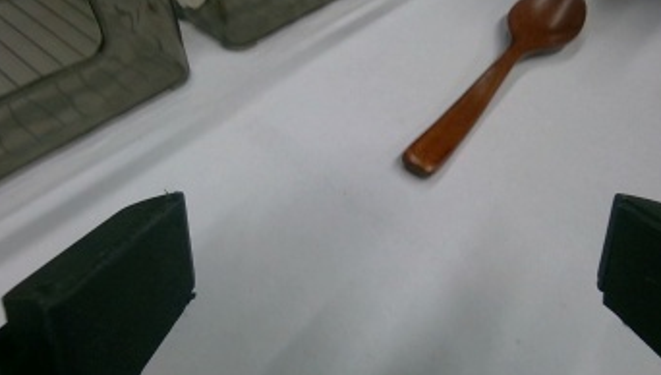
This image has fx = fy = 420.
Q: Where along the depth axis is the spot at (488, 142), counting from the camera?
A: 19.2 cm
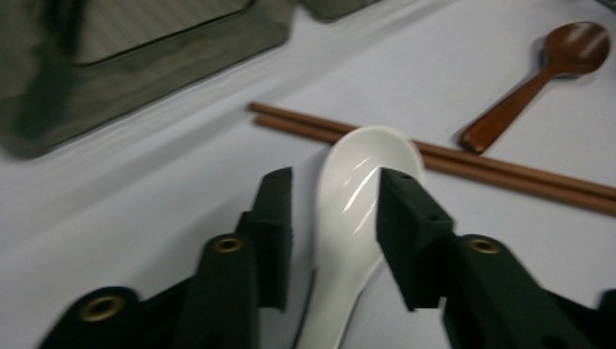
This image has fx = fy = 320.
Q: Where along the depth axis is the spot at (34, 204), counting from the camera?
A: 11.8 cm
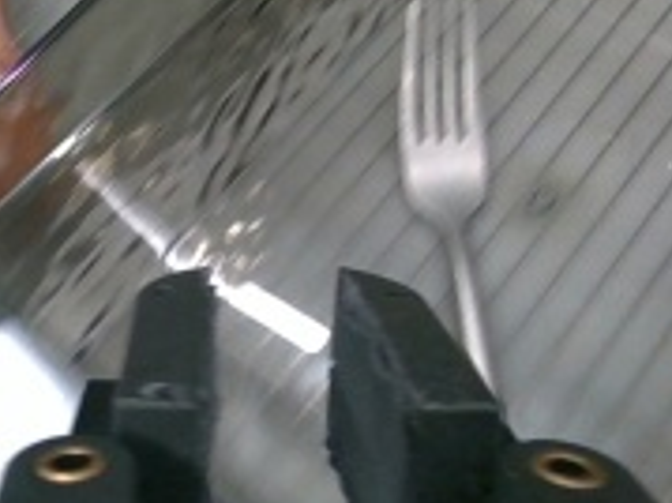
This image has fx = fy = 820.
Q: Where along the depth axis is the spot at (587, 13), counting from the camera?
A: 27.8 cm
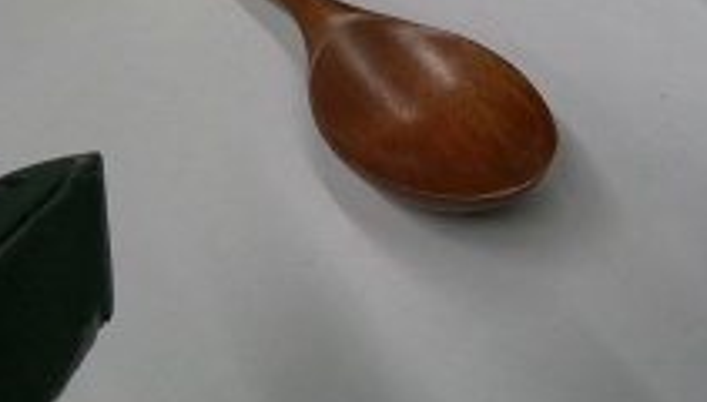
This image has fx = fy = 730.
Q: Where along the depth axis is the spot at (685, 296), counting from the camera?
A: 13.3 cm
